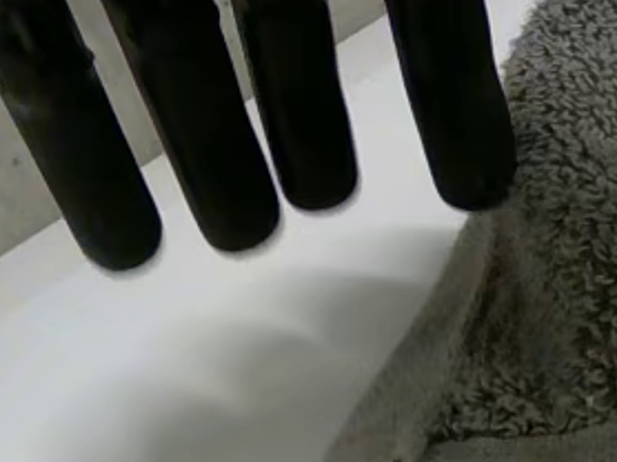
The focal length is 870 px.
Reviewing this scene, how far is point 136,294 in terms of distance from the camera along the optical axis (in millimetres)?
306

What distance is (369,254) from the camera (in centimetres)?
24.4

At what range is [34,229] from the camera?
507 millimetres

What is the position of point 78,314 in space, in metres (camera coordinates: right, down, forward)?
(-0.081, 0.030, 0.321)

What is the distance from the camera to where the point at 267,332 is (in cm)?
23.0

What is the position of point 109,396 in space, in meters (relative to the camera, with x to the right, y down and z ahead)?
(-0.053, 0.045, 0.240)

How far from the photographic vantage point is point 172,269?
31.2 cm

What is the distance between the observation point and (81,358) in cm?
27.6

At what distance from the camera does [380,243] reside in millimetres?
247

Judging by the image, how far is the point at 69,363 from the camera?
11.00 inches

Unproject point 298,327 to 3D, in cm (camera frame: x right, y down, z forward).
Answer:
(-0.2, 2.5, 22.4)

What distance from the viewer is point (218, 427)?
19.7 cm
